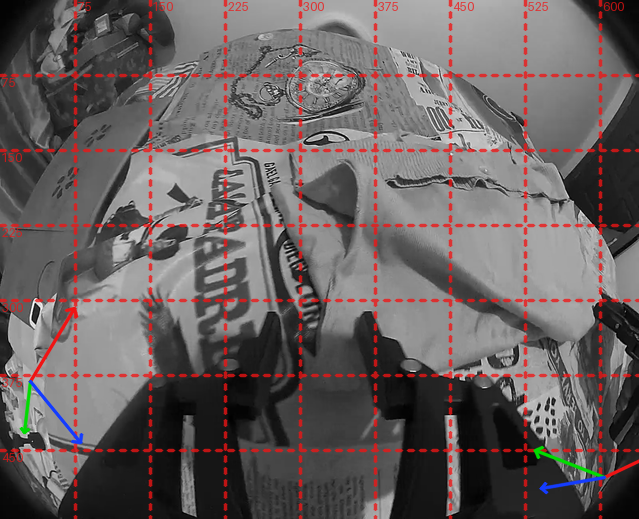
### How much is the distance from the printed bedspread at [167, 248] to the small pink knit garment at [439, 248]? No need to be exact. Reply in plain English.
Straight-line distance, the printed bedspread at [167, 248] to the small pink knit garment at [439, 248]: 18 cm.

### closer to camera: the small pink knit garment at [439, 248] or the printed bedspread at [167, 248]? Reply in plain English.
The small pink knit garment at [439, 248] and the printed bedspread at [167, 248] differ in depth, and the closer of them is the small pink knit garment.

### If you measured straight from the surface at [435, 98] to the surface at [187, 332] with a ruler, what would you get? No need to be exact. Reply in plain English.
Taking depth into account, the surface at [435, 98] and the surface at [187, 332] are 49 cm apart.

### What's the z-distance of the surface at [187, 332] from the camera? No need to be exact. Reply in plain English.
The surface at [187, 332] is at a depth of 13 cm.

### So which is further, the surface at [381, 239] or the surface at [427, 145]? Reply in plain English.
Of the surface at [381, 239] and the surface at [427, 145], the one with the larger depth is the surface at [427, 145].

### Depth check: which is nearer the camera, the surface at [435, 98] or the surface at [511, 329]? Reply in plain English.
Between the surface at [435, 98] and the surface at [511, 329], the one more in the foreground is the surface at [511, 329].

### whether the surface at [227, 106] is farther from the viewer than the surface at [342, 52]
No

